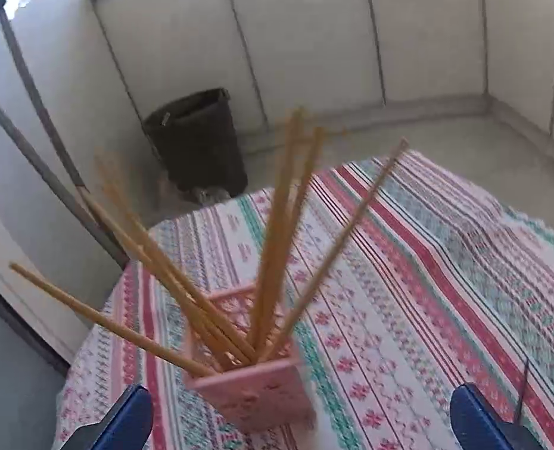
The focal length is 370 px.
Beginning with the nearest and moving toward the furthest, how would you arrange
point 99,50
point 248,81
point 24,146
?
point 24,146 → point 99,50 → point 248,81

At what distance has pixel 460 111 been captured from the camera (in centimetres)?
120.5

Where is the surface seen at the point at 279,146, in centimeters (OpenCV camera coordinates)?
(0.5, -27.7, 126.7)

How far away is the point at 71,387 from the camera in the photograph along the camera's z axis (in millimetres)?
351

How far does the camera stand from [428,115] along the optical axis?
1219 millimetres

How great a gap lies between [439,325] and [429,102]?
110.5 centimetres

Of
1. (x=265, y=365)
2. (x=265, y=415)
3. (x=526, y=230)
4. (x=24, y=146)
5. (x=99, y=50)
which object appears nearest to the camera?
(x=265, y=365)

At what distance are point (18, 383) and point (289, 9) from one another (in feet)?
3.66

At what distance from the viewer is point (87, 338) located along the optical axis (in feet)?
1.36

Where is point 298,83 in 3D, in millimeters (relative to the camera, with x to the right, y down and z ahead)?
(63, -466, 1135)

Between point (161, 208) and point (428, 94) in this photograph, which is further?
point (428, 94)

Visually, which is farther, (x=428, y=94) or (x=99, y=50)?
(x=428, y=94)

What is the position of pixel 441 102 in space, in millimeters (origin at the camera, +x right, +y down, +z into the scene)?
(579, -465, 1188)

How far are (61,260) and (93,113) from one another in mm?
510

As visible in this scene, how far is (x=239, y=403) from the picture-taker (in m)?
0.23

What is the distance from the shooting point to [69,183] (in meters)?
0.61

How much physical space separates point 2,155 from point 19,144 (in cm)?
3.5

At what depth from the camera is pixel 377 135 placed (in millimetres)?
1210

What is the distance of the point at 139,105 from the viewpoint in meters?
1.13

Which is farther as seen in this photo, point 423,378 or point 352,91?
point 352,91

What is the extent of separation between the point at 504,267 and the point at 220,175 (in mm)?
812

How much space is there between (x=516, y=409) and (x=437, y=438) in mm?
72

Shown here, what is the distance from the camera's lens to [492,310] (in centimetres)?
30.0
